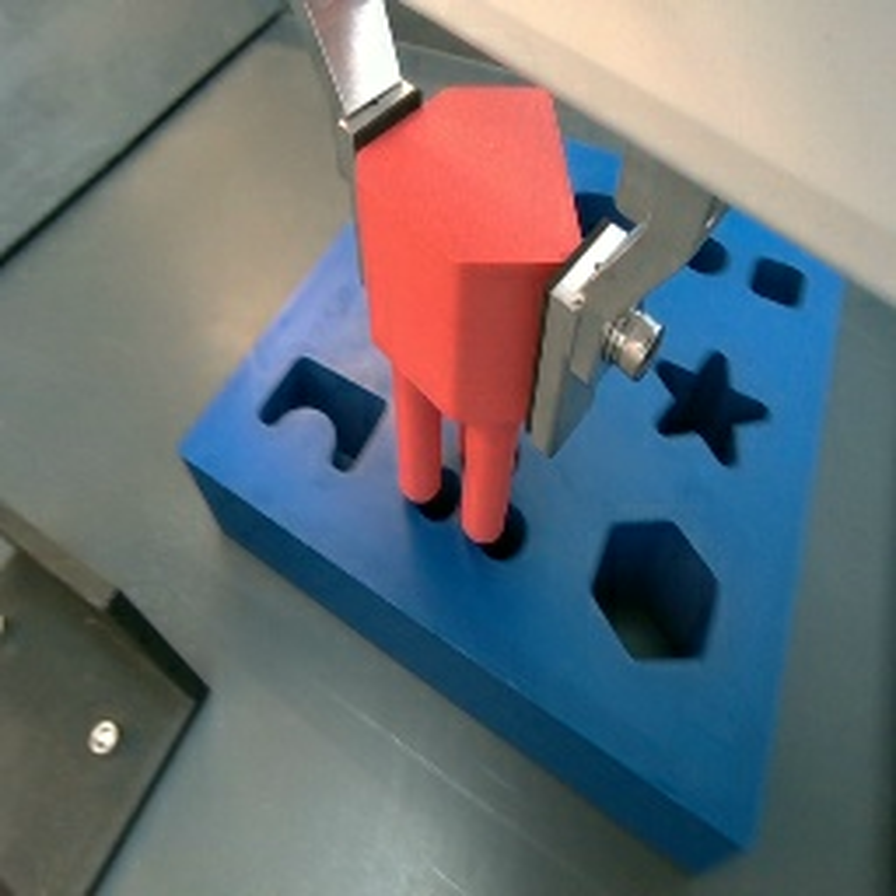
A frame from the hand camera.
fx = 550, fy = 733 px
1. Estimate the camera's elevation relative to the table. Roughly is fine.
around 23 cm
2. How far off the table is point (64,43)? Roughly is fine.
around 5 cm
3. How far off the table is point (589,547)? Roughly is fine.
around 5 cm
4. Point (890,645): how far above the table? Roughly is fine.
around 0 cm
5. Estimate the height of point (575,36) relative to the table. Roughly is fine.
around 19 cm
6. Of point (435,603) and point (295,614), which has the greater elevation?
point (435,603)
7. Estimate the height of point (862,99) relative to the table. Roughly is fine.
around 20 cm
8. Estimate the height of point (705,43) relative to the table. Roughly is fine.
around 20 cm
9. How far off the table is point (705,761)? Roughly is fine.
around 5 cm
